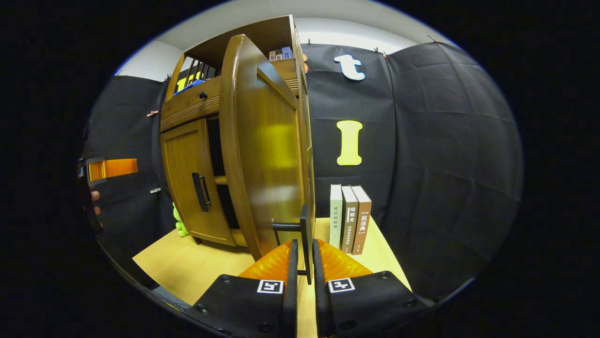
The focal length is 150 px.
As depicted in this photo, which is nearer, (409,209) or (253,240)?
(253,240)

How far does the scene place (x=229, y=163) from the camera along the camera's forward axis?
0.090m

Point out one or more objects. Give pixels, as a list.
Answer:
- table [197,267]

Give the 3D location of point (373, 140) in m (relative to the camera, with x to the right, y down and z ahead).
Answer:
(0.443, -0.225, 0.823)

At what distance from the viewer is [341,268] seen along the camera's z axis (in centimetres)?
7.7

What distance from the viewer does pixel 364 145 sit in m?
0.831

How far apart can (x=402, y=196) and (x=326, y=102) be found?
0.820 meters

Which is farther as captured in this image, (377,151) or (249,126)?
(377,151)

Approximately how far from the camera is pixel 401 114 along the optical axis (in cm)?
74.6

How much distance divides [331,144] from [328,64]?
602mm

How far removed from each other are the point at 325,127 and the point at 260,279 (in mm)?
833

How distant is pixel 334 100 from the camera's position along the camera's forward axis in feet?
2.506

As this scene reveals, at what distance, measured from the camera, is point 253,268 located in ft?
0.263

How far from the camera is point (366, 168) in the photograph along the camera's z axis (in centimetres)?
86.4

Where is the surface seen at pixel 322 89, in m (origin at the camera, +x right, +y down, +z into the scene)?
(0.123, -0.547, 0.745)

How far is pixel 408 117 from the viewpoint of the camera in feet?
2.328

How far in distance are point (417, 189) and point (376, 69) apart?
0.941m

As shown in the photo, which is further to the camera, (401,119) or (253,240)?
(401,119)
